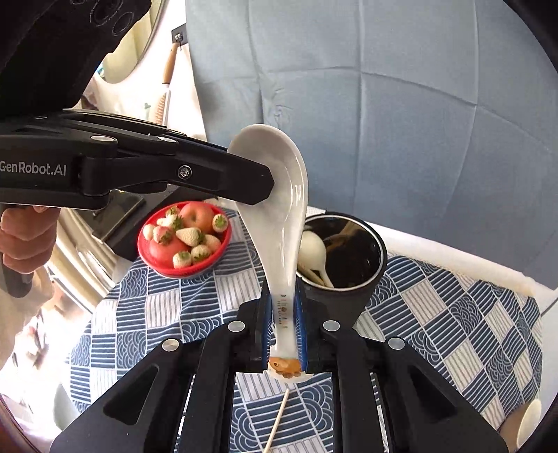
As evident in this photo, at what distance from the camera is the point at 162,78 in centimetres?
34.9

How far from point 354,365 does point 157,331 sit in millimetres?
351

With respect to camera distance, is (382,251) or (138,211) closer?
(382,251)

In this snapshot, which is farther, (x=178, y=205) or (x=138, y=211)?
(x=138, y=211)

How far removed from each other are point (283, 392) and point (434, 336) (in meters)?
0.25

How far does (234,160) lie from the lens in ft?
0.26

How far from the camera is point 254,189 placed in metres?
0.09

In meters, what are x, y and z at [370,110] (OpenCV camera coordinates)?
(0.154, -0.201, 0.292)

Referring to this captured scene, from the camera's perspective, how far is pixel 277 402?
0.709ft

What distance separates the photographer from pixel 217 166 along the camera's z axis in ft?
0.24

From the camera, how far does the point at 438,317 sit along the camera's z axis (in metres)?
0.27

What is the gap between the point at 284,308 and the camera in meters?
0.10

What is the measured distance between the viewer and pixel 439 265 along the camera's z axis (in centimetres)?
35.4

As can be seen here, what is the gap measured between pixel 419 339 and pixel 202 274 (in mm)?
396

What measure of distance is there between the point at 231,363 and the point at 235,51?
48.1cm

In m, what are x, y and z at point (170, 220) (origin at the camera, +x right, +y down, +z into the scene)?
(-0.181, -0.019, 0.330)

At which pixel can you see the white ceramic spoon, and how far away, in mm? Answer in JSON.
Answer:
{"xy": [284, 223], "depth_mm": 95}

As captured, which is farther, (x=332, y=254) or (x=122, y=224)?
(x=122, y=224)
